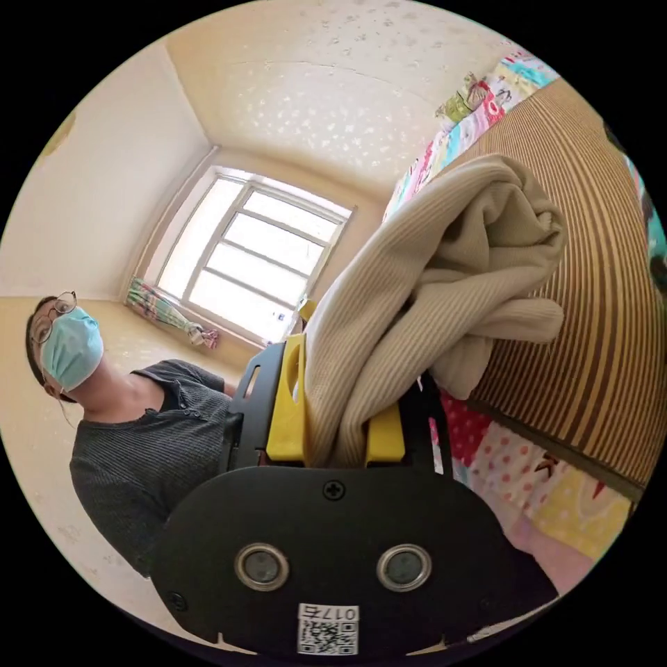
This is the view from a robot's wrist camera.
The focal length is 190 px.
What is the depth value of the spot at (236,184)? Round it.

approximately 193 cm

In this picture, how far from the camera is the spot at (242,259)? Round it.

approximately 208 cm

How far does the camera sit from the spot at (296,180)? Round it.

approximately 183 cm

Determine whether the spot at (269,297) is positioned at a distance of less than 510 cm from the camera. (Y/N)

Y

How far away from the viewer does the spot at (251,351) sit? Round it.

approximately 205 cm

Give me the range from the camera to the spot at (278,310). Round it.

approximately 218 cm

How far does the spot at (236,184) sit from the spot at (296,180)? Round it.

approximately 89 cm

